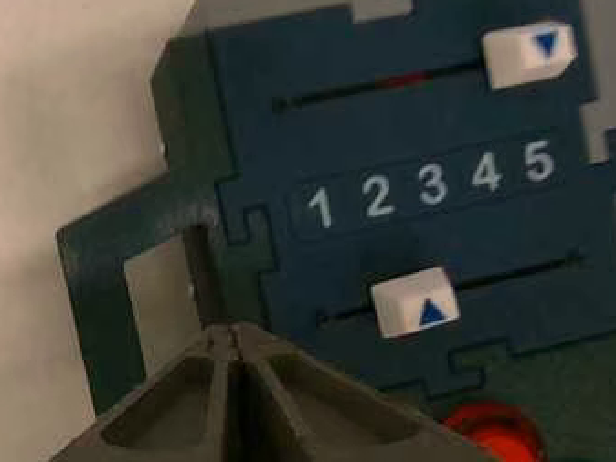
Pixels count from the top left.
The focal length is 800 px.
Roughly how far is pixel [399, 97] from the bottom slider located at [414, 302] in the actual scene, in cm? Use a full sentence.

As the crow flies, pixel [399, 97] to the bottom slider located at [414, 302] is 5 centimetres.

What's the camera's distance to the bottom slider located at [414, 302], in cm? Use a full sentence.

The bottom slider located at [414, 302] lies at roughly 20 centimetres from the camera.

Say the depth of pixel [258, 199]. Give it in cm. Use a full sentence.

From the look of it, pixel [258, 199] is 20 centimetres from the camera.

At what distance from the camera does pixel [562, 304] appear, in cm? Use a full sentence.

Pixel [562, 304] sits 22 centimetres from the camera.

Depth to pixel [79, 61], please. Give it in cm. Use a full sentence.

Pixel [79, 61] sits 27 centimetres from the camera.

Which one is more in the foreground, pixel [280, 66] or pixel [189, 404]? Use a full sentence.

In this photo, of pixel [280, 66] and pixel [189, 404], the one closer to the camera is pixel [189, 404].

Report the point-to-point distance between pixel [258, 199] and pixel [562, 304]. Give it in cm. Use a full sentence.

The distance of pixel [258, 199] from pixel [562, 304] is about 9 centimetres.

